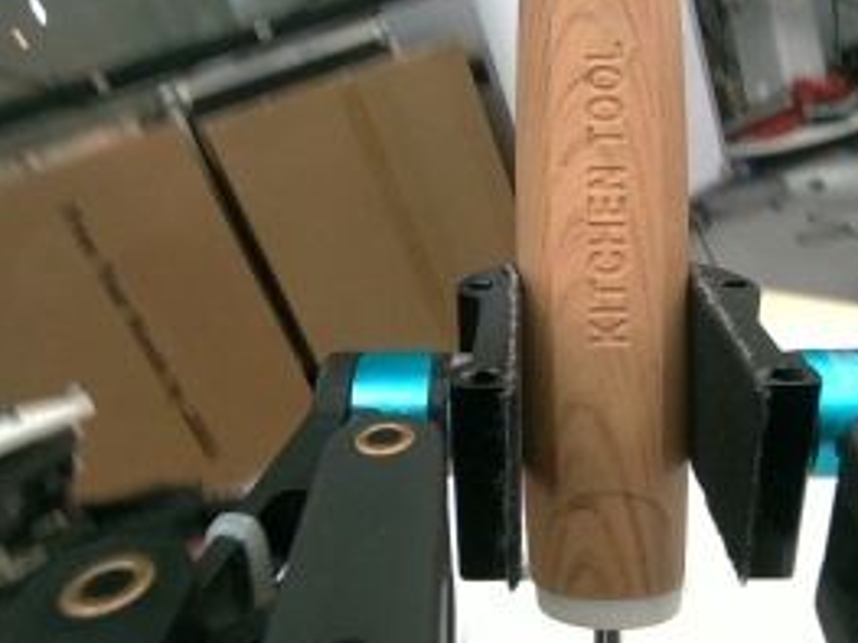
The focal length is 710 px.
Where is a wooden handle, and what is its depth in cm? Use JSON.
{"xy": [601, 128], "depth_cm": 8.2}
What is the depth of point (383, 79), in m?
2.035
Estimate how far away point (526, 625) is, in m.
0.327
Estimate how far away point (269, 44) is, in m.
1.167
